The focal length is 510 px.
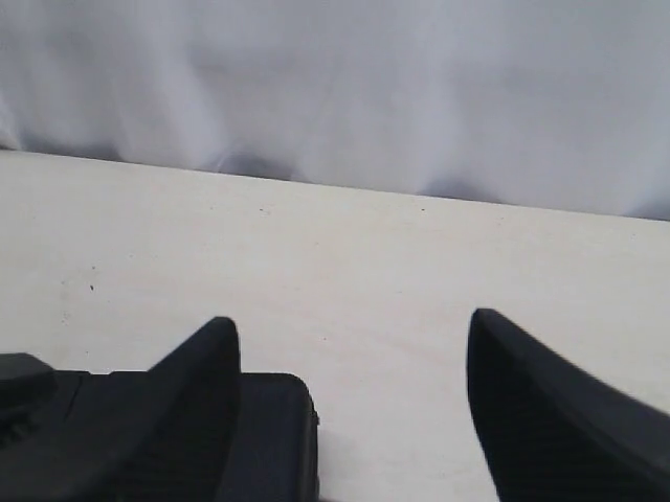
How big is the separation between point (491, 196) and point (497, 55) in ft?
0.42

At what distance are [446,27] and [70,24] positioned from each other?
0.29 m

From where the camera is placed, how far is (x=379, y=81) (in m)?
0.40

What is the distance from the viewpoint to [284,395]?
25.1 cm

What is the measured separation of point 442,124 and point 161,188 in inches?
10.05

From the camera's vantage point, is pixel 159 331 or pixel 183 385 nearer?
pixel 183 385

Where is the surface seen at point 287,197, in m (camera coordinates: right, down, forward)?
(-0.042, -0.030, 0.464)

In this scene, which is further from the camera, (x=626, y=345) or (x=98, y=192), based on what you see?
(x=98, y=192)

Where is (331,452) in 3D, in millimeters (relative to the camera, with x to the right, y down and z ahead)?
(-2, 127, 296)

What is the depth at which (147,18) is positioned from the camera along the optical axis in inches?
15.65

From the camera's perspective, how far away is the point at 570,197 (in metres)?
0.44

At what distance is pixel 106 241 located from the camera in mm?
423

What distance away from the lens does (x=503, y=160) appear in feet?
1.42

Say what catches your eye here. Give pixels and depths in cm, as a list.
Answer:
- white backdrop [335,84]: 41.0 cm
- pale table [366,261]: 40.5 cm

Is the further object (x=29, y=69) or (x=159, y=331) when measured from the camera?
(x=29, y=69)

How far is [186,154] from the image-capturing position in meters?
0.48

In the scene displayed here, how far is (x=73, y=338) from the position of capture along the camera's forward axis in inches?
13.88
